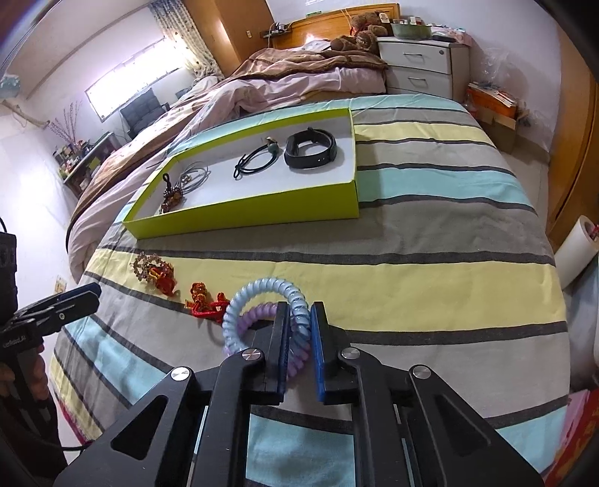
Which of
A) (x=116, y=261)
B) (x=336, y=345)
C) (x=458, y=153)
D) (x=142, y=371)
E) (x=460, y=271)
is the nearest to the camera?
(x=336, y=345)

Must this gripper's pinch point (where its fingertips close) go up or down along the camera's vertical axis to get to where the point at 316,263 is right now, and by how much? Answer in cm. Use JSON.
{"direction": "up", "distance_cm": 2.8}

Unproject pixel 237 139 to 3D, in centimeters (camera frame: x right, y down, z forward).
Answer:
(-8.2, -15.2, 28.1)

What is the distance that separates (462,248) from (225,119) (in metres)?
0.822

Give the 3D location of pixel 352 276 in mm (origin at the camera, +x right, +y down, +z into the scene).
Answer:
(35, 15, 142)

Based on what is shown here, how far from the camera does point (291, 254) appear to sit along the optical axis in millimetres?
165

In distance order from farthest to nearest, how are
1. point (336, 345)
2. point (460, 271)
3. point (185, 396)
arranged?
point (460, 271), point (336, 345), point (185, 396)

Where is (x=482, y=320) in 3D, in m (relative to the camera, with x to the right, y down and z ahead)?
(0.105, 0.039, 0.096)

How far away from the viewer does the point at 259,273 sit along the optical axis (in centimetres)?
16.4

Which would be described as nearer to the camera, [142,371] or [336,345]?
[336,345]

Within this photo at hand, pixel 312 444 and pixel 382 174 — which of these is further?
pixel 382 174

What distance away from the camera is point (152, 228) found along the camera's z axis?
0.221m

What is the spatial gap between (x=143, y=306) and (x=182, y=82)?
3045 mm

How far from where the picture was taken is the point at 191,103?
134.5 centimetres

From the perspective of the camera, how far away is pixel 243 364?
0.071m

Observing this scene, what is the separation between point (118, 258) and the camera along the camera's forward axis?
24.4 centimetres

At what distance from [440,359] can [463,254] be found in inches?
2.74

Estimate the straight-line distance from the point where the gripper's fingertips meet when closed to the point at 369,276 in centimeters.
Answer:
4.9

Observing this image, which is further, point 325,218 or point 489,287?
point 325,218

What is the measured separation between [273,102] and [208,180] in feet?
2.357

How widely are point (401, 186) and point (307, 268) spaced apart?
0.104 metres

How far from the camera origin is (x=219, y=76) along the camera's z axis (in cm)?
203.5

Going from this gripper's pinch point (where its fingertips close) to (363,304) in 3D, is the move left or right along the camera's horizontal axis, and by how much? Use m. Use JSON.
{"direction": "right", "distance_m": 0.038}

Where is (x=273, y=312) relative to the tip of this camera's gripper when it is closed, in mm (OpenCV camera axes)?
(-16, 0, 5)

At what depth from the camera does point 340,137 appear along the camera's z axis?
242mm

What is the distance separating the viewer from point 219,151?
0.974 feet

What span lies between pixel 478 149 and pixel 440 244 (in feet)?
0.492
